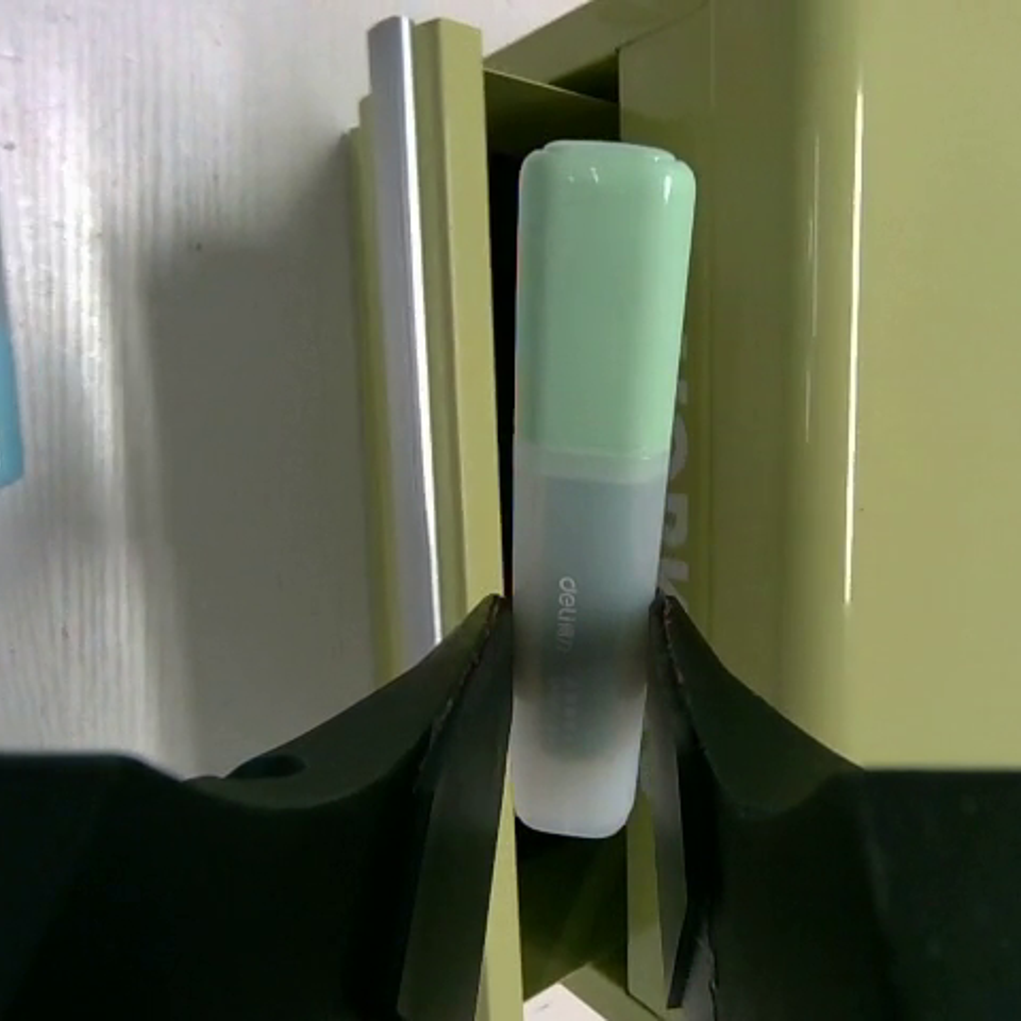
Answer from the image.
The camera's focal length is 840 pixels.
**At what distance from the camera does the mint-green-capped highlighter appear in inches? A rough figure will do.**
about 5 in

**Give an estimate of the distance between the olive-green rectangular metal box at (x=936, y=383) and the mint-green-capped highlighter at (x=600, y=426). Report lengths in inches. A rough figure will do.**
about 4 in

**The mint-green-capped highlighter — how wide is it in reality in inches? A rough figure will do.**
about 1 in

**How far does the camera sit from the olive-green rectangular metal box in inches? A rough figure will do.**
about 7 in

